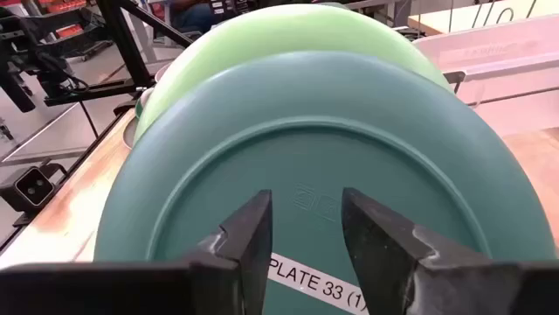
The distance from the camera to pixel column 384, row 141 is 0.10 metres.
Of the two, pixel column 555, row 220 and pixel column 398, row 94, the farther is pixel column 555, row 220.
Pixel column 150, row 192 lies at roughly 0.11 metres from the camera.
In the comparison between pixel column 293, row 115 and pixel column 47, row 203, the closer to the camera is pixel column 293, row 115.
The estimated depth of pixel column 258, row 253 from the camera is 0.08 metres.
